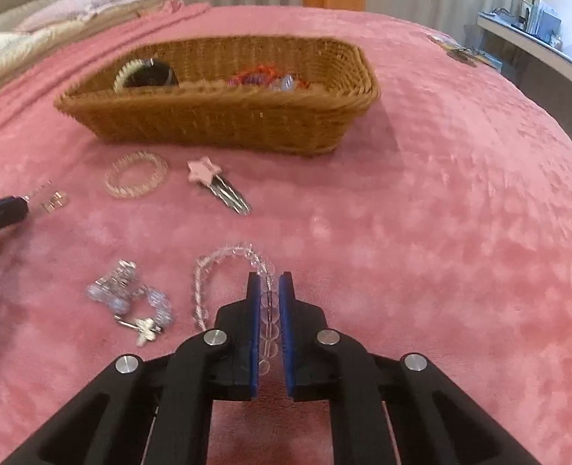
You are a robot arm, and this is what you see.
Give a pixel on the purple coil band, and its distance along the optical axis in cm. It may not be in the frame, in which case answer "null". null
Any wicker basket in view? yep
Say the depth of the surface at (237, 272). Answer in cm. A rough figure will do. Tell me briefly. Depth: 15 cm.
